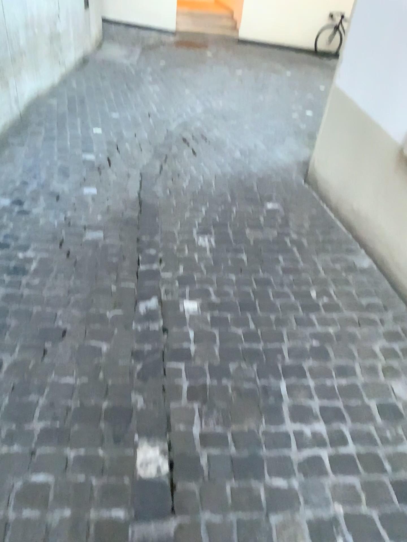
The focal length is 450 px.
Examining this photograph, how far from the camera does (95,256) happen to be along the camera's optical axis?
2.50m

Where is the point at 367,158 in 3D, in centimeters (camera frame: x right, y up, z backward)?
(94, 61, -260)

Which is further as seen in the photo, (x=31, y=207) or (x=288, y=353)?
(x=31, y=207)

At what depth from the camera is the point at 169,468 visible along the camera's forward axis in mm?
1432

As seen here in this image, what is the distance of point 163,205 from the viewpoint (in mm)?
3176

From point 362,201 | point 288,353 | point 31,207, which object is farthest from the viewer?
point 31,207

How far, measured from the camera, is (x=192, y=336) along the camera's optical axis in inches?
78.7

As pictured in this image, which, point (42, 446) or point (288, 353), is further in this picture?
point (288, 353)

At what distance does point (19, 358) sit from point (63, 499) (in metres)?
0.65

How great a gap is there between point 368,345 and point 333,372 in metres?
0.28

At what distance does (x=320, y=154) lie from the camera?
3.31 metres

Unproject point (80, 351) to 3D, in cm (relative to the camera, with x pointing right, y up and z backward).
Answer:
(-50, -35, -185)

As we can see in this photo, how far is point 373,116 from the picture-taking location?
254 centimetres

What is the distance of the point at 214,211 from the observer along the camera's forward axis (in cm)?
314

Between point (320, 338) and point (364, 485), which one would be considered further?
point (320, 338)

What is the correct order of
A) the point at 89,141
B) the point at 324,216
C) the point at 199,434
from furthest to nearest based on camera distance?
the point at 89,141, the point at 324,216, the point at 199,434

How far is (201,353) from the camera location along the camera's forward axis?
1.91 metres

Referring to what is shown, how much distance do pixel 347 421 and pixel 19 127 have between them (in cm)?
387

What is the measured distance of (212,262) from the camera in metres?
2.54

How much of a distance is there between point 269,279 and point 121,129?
2958 mm

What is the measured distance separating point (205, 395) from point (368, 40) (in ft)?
7.29

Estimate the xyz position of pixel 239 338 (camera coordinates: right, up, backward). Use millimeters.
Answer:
(164, -327, -2006)

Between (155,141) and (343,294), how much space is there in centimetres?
280
